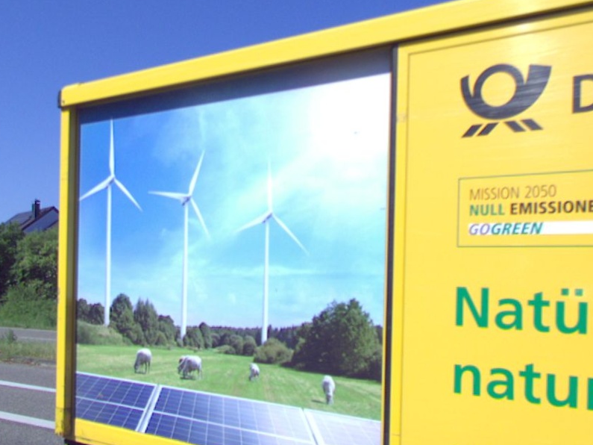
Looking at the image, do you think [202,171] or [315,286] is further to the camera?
[202,171]

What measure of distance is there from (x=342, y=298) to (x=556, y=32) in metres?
0.90

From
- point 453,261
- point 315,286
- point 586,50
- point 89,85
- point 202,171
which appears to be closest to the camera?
point 586,50

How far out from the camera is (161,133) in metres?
2.85

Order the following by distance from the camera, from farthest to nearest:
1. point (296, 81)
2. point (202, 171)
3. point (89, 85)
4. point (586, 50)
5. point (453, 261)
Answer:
point (89, 85)
point (202, 171)
point (296, 81)
point (453, 261)
point (586, 50)

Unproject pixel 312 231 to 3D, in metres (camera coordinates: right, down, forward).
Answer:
(0.04, 0.03, 2.44)

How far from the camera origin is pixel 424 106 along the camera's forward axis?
88.7 inches

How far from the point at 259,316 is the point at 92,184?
100 centimetres

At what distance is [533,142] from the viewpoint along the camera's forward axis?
213 cm

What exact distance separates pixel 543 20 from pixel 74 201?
191 centimetres

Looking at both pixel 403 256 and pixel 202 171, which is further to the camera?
pixel 202 171

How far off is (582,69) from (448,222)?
496 mm

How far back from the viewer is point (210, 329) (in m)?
2.66

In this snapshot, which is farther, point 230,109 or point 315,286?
point 230,109

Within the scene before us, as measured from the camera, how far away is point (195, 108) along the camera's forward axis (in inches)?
109

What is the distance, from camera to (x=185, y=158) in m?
2.79

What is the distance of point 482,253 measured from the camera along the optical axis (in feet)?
7.15

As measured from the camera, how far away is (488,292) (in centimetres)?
214

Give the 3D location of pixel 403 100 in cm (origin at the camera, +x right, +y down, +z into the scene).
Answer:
(30, -34, 231)

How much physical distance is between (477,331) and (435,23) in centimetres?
84

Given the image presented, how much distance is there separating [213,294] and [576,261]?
1.18 meters

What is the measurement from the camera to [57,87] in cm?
309

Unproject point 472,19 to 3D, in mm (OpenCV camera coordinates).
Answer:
(459, -531, 2183)
